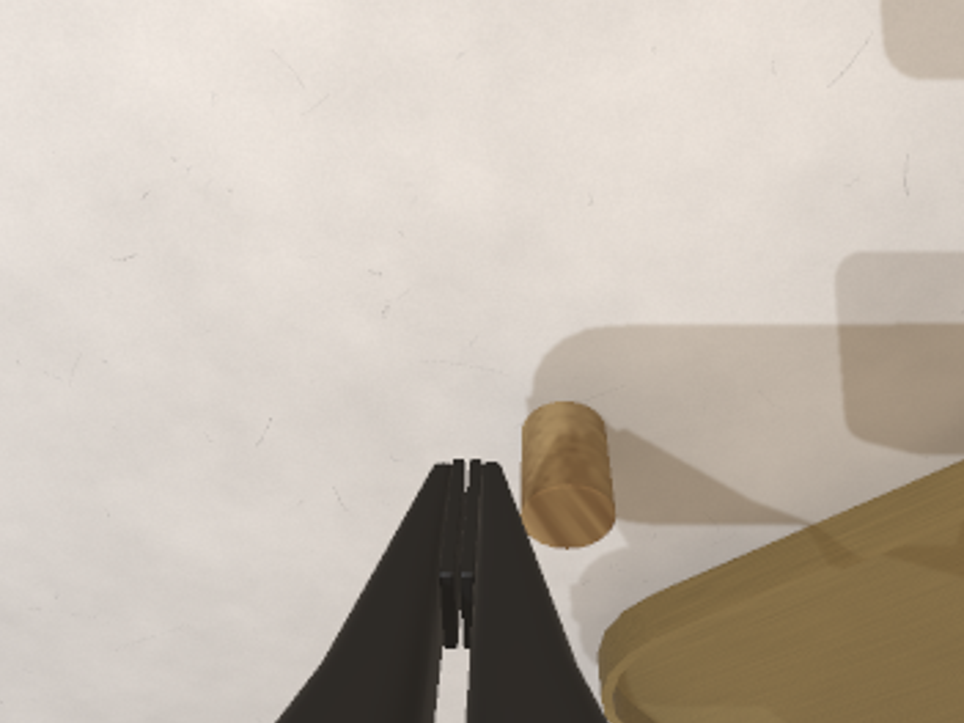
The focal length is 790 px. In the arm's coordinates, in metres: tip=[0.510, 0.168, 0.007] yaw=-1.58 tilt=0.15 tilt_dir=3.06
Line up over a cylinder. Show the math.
Cylinder: at (567, 476)
Spot straight below the gripper: (482, 319)
Offset right in the picture ≈ 0.020 m
Offset up in the picture ≈ -0.025 m
Picture right, in the arm's axes = (cos(yaw), sin(yaw)) = (cos(-1.58), sin(-1.58)) = (-0.009, -1.000)
Picture up, in the arm's axes = (-sin(yaw), cos(yaw)) = (1.000, -0.009)
Move = offset right × picture right + offset up × picture up = 0.020 × (-0.009, -1.000) + (-0.025) × (1.000, -0.009) = (-0.025, -0.020) m
Goal = tip + move = (0.510, 0.168) + (-0.025, -0.020) = (0.485, 0.148) m
Length of the move = √((-0.025)² + (-0.020)²) = 0.032 m
Lined up already (within 0.02 m)? 0.032 ≥ 0.02, so no
